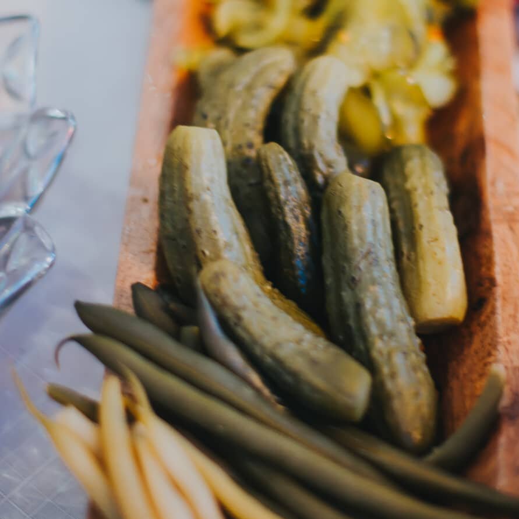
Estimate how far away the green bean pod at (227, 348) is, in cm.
40.4
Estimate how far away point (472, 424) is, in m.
0.40
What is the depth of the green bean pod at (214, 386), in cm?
39.9
